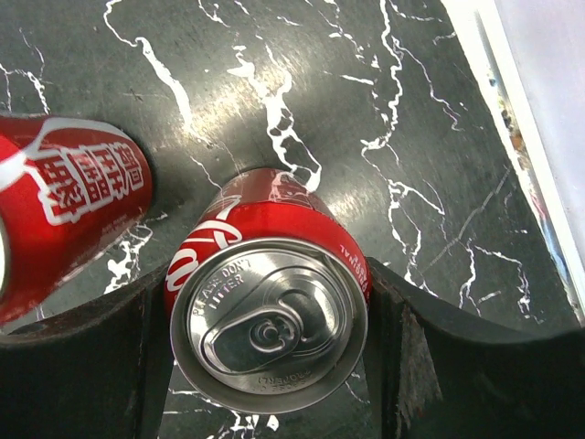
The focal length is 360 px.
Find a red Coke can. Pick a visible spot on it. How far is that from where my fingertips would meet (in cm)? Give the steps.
Where the fingertips would meet: pixel (273, 263), depth ~ 14.9 cm
Red Coke can: pixel (269, 283), depth ~ 9.3 cm
Ahead = object depth - fingertip depth = 9.3 - 14.9 = -5.6 cm
Right of the fingertips ~ 0.2 cm
Down from the fingertips ~ -0.1 cm
Distance = sqrt(ahead**2 + right**2 + down**2) = sqrt((-5.6)**2 + 0.2**2 + (-0.1)**2) = 5.6 cm
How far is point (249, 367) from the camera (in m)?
0.098
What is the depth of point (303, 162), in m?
0.203
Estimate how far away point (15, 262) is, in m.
0.088
